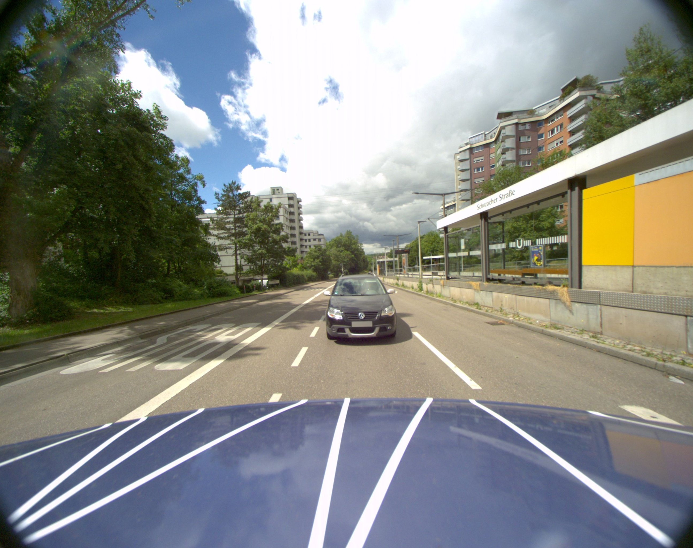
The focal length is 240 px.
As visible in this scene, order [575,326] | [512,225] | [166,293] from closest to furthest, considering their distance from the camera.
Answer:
[575,326] < [166,293] < [512,225]

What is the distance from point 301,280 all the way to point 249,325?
27415 millimetres

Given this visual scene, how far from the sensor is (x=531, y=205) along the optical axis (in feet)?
23.5

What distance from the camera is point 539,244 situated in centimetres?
634

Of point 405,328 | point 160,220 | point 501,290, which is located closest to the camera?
point 405,328

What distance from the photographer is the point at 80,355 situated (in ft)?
17.0

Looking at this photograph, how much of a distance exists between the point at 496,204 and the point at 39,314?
14955 millimetres

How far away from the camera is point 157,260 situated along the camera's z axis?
16.7 meters

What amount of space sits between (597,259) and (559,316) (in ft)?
5.04

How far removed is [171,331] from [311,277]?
120ft

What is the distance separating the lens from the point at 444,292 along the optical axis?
498 inches

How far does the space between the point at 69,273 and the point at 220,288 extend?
8.26 metres

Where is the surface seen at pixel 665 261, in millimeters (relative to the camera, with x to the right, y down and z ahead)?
(4880, -239, 3745)

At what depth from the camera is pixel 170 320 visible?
9121mm

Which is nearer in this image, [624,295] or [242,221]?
[624,295]

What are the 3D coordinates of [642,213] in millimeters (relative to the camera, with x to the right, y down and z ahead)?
(4855, -1043, 4016)

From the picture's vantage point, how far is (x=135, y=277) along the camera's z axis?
54.8 feet

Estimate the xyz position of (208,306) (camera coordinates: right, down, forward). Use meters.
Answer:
(-7.39, 1.56, 12.92)

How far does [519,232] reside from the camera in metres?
32.5

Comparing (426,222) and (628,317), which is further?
(426,222)

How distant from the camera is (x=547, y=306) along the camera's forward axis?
19.8 feet

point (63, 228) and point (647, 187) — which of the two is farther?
point (63, 228)

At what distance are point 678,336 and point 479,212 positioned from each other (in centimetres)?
603
